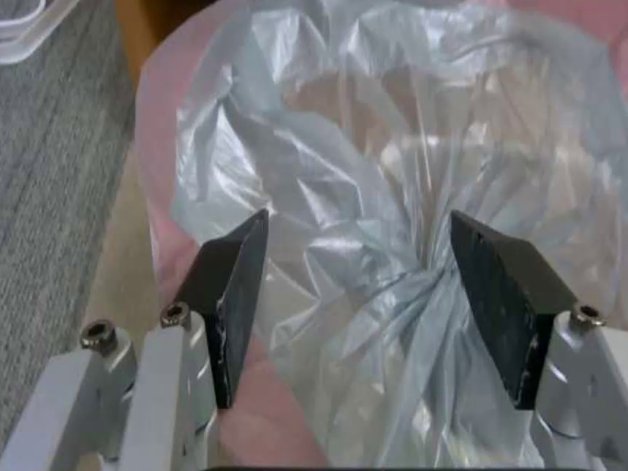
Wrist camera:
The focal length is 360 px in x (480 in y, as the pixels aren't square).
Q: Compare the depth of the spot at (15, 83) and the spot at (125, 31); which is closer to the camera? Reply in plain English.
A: The spot at (125, 31) is nearer the lens.
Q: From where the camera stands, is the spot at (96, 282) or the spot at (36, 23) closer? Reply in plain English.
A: The spot at (96, 282), by the look of it.
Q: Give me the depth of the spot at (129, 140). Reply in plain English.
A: About 49.8cm.
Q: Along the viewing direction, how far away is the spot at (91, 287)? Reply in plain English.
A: I'd estimate 41.7cm.
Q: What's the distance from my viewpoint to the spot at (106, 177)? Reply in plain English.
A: The depth is 47.2cm.
